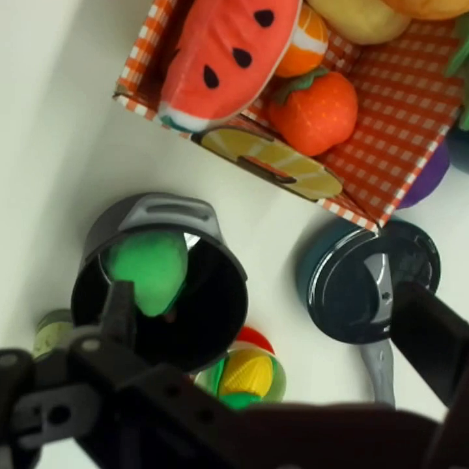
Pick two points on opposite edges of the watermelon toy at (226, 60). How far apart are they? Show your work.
Real size ~ 4.7 cm
Edges: (177, 43), (272, 76)
Apparent size = sqrt((272 - 177)**2 + (76 - 43)**2) = 101 px
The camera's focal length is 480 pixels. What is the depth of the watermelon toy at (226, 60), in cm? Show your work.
Distance = focal length * real size / apparent size = 480 * 4.7 / 101 = 22.3 cm
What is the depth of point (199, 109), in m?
0.227
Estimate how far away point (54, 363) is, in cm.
11.6
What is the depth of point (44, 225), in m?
0.363
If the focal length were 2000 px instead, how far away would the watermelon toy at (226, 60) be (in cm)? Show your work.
Distance = focal length * real size / apparent size = 2000 * 4.7 / 101 = 93.1 cm
